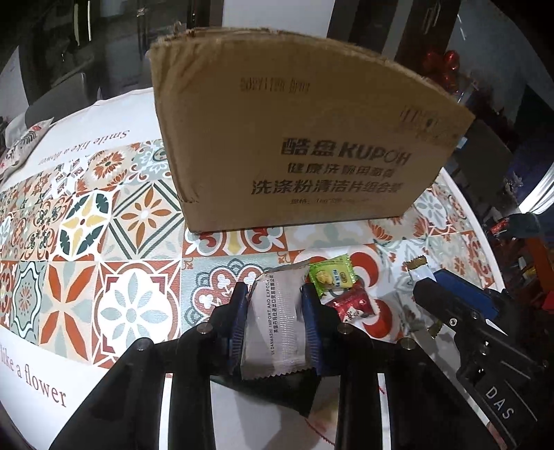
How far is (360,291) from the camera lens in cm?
15.5

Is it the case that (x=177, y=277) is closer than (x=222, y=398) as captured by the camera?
No

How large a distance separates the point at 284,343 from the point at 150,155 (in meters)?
0.272

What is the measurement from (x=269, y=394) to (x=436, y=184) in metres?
0.390

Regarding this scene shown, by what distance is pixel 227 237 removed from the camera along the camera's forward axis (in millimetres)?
185

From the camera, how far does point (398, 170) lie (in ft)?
0.482

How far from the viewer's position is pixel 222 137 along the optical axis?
10.1 centimetres

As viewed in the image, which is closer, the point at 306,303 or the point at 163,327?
the point at 306,303

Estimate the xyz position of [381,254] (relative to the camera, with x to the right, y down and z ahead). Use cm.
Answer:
(10.7, 1.9, 19.6)

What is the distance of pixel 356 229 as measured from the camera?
8.18 inches

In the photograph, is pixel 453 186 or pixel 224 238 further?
pixel 453 186

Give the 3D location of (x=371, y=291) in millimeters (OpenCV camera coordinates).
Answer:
(87, 51, 174)

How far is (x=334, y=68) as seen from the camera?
7.4 centimetres

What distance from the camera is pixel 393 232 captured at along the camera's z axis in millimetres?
214

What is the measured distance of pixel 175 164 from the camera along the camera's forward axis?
0.110 metres

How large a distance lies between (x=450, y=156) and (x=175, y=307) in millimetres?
271

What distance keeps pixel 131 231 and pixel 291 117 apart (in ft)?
0.579

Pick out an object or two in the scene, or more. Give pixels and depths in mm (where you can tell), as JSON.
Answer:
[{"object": "brown cardboard box", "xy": [294, 138], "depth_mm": 110}, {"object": "green candy packet", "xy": [330, 276], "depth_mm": 162}, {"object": "patterned pouch", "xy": [24, 141]}, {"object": "red candy packet", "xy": [351, 306], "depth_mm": 144}, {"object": "silver-white snack packet", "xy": [275, 321], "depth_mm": 103}]
